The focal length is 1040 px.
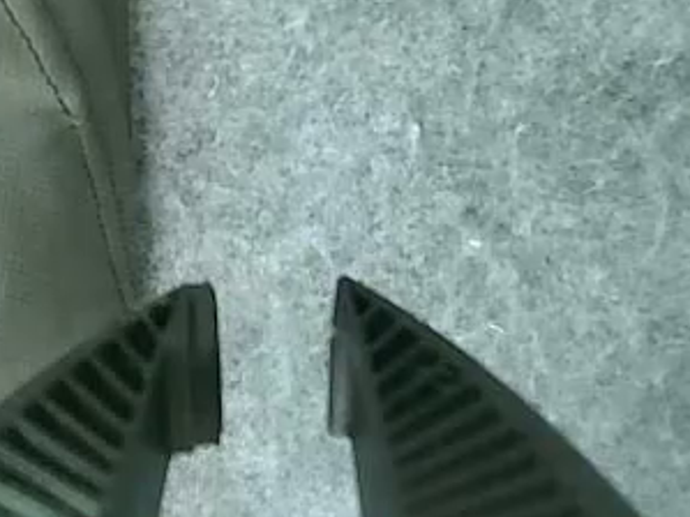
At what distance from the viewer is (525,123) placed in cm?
22.4

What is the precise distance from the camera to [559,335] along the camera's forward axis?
0.244 metres

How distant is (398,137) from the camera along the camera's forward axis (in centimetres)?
22.4

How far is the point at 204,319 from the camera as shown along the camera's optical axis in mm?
128

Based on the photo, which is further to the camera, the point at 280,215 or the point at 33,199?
the point at 280,215

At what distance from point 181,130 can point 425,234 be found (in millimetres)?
59

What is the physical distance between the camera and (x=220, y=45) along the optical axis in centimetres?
21.4

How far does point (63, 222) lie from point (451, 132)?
0.277 ft

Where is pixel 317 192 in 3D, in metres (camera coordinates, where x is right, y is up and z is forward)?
(-0.006, 0.014, 0.228)

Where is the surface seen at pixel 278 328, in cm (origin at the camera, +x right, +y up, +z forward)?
(-1.5, -1.6, 24.0)

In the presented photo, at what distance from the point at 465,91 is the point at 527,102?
14mm

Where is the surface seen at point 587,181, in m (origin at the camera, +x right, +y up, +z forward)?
(0.053, 0.017, 0.230)

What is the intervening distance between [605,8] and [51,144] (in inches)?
4.55

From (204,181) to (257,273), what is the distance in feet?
0.081

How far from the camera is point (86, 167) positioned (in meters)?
0.193

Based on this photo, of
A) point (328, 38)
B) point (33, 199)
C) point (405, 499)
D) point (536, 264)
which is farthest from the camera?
point (536, 264)

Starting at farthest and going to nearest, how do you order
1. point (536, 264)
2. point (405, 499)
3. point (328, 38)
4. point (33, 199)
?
point (536, 264) → point (328, 38) → point (33, 199) → point (405, 499)

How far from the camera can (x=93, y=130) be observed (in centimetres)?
19.1

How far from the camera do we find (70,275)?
197mm

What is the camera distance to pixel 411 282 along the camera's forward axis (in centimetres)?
23.7

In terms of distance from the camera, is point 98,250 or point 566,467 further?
point 98,250

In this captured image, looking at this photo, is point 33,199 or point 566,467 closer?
point 566,467

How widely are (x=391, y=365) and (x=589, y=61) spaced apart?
0.123 m
